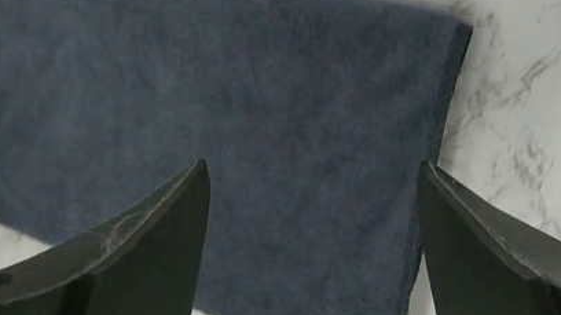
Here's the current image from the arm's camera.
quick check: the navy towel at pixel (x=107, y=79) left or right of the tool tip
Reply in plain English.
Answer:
To line up with the navy towel, the gripper must shift left.
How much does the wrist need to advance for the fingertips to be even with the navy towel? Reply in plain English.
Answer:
Along the tool axis, the navy towel sits beyond the tool tip by 11.7 centimeters.
